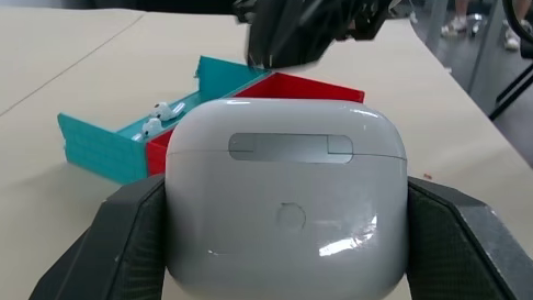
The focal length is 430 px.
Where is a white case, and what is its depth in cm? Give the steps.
Location: (286, 190)
Edges: (168, 203), (406, 203)
Apparent size = 406 - 168 = 238 px
Physical size ≈ 5.0 cm
Distance = focal length * physical size / apparent size = 430 * 5.0 / 238 = 9.0 cm
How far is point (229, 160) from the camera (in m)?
0.088
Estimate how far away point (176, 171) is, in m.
0.093
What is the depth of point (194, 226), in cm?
8.7
